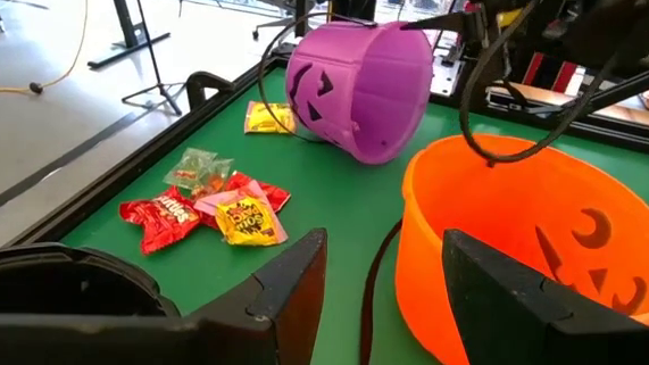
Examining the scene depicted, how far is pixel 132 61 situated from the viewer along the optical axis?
264.1cm

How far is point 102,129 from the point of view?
78.88 inches

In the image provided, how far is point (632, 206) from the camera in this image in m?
0.266

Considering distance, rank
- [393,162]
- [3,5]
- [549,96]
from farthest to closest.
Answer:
[3,5] → [549,96] → [393,162]

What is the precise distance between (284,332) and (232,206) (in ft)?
1.069

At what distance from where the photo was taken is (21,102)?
2150 millimetres

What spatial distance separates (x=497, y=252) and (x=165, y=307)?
0.154m

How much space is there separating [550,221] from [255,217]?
0.921 ft

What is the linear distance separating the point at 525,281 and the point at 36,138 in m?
2.394

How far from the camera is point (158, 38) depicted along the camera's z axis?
2975 millimetres

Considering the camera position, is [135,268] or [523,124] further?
[523,124]

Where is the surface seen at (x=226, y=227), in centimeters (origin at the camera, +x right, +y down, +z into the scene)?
(-9.6, 4.5, 36.6)

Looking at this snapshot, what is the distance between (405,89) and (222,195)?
27.9 cm

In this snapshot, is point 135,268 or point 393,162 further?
point 393,162

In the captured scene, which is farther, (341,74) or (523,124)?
(523,124)

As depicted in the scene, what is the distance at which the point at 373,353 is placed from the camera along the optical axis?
30.0 cm

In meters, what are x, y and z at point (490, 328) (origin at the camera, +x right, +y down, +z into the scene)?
(0.034, 0.030, 0.074)

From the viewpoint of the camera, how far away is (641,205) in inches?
10.19

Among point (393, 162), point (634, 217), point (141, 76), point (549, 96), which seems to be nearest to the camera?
point (634, 217)

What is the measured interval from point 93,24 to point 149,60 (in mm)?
890

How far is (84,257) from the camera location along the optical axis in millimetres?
202

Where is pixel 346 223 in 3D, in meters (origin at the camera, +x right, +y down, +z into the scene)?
(0.024, 0.045, 0.409)

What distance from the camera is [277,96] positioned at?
62.0cm
